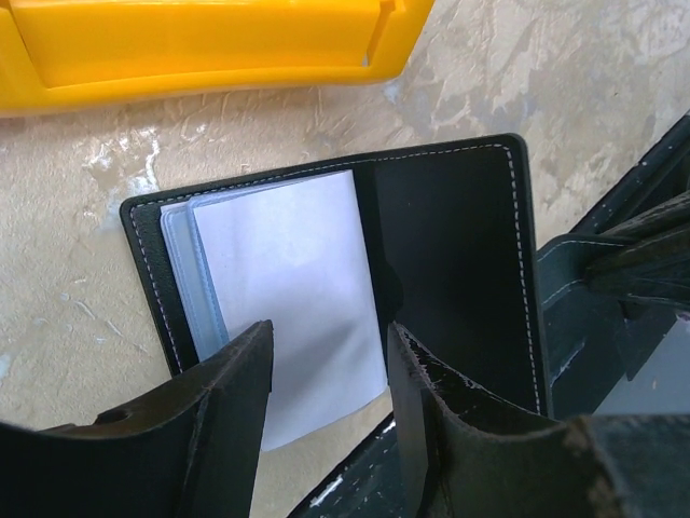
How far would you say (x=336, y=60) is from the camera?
0.128m

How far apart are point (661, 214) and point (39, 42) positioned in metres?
0.165

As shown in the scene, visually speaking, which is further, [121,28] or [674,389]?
[674,389]

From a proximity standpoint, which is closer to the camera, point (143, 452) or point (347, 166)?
point (143, 452)

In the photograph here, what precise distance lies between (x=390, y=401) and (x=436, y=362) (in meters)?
0.103

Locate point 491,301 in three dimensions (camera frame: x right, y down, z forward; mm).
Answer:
(45, 13, 135)

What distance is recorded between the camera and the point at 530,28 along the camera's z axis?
0.688 ft

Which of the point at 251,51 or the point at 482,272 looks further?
the point at 482,272

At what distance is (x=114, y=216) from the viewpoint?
135 millimetres

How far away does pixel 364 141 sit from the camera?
174mm

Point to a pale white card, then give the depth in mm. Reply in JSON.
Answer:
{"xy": [298, 281], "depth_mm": 155}

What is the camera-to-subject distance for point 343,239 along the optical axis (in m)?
0.163

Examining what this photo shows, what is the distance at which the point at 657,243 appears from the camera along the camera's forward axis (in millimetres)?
121

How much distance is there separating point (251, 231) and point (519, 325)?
93mm

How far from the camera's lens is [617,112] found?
0.827 feet

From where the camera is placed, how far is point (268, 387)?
0.135m

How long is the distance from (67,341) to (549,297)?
0.525 ft

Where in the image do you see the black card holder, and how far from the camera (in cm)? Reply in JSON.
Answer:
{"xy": [453, 248], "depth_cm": 14.2}

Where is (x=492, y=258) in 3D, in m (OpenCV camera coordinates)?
(0.044, -0.001, 0.130)
